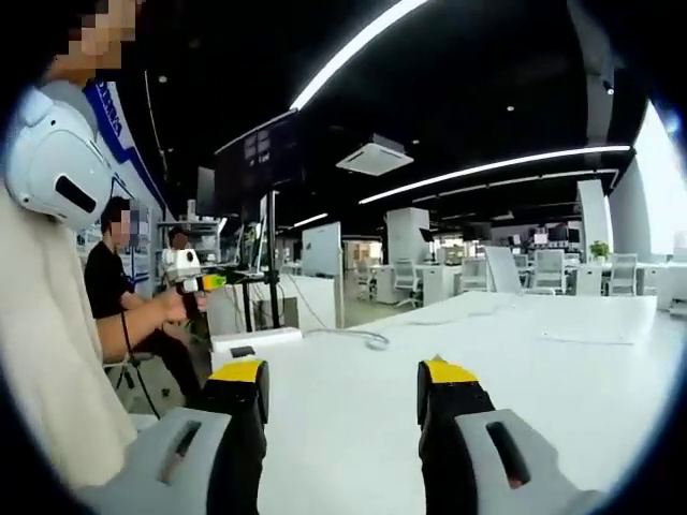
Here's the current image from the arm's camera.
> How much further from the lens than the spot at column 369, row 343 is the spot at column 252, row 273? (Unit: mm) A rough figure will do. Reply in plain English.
I'd say 419 millimetres.
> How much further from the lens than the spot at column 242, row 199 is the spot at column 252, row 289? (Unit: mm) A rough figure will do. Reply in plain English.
I'd say 682 millimetres.
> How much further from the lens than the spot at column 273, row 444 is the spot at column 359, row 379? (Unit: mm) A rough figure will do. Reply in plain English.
I'd say 157 millimetres.
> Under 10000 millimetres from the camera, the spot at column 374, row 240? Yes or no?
Yes
